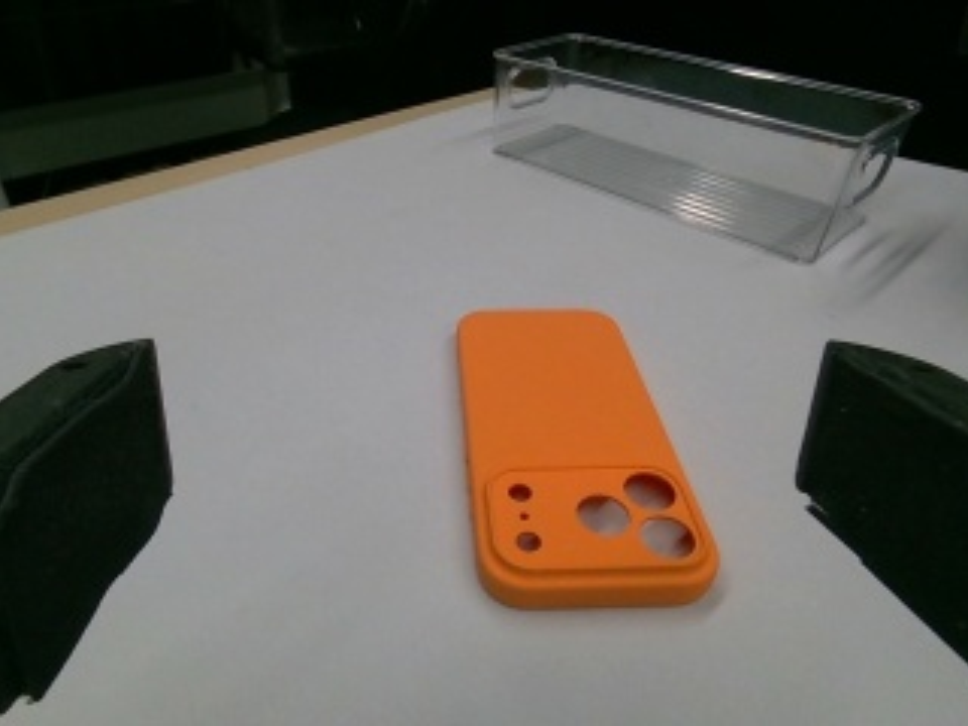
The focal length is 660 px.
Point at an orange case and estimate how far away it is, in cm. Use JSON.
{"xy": [591, 530], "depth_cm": 21.2}
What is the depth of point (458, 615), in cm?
19.8
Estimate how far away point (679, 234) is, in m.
0.411
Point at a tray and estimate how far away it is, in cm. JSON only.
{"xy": [751, 149], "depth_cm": 37.1}
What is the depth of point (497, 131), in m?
0.510
